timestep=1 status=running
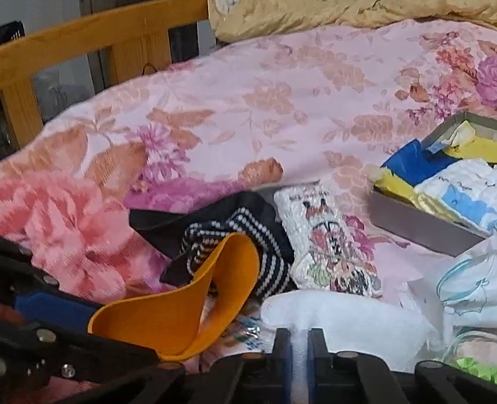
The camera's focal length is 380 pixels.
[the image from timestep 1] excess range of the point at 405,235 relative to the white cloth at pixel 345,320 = 15 centimeters.
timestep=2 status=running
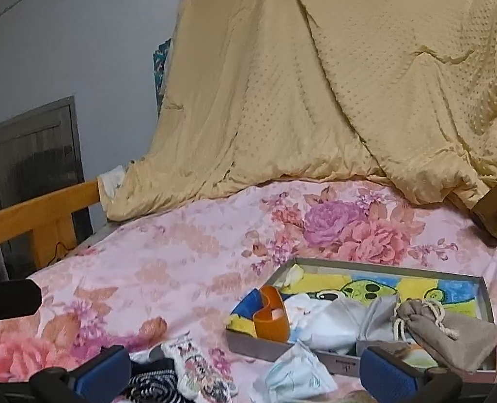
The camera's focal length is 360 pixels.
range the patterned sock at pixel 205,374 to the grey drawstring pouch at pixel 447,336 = 28 centimeters.
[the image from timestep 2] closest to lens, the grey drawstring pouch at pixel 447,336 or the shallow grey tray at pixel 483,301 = The grey drawstring pouch.
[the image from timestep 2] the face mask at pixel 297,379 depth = 32 centimeters.
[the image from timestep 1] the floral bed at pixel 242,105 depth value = 40 centimeters.
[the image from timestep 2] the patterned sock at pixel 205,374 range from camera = 35 centimeters.
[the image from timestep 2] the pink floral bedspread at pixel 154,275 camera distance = 55 centimeters.
